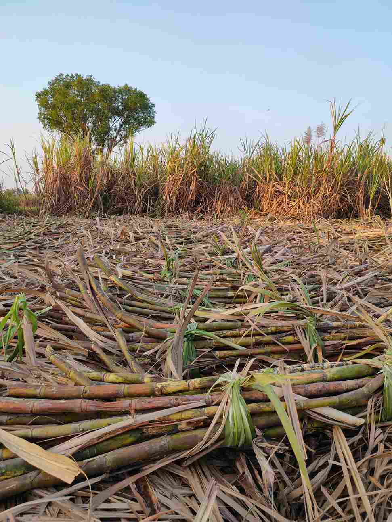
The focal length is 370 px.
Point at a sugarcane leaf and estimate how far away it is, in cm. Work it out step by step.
Location: (287, 430)
Endpoints: (266, 385), (311, 489)
Span in the image = √((311 - 266)² + (489 - 385)²) = 113 px
Actual span ≈ 24.8 cm
Depth = focal length · actual span / span in the image = 370 · 24.8 / 113 = 81.2 cm
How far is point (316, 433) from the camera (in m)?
0.970
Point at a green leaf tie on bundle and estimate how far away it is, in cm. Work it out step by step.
Location: (237, 410)
Endpoints: (237, 361), (241, 445)
Span in the image = √((241 - 237)² + (445 - 361)²) = 84 px
Actual span ≈ 19.7 cm
Depth = focal length · actual span / span in the image = 370 · 19.7 / 84 = 86.8 cm
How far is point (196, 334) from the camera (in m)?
1.229
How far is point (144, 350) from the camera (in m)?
1.286
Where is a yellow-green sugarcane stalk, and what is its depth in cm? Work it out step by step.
Location: (66, 368)
Endpoints: (45, 350), (89, 385)
Span in the image = √((89 - 45)² + (385 - 350)²) = 56 px
Actual span ≈ 15.5 cm
Depth = focal length · actual span / span in the image = 370 · 15.5 / 56 = 102.4 cm
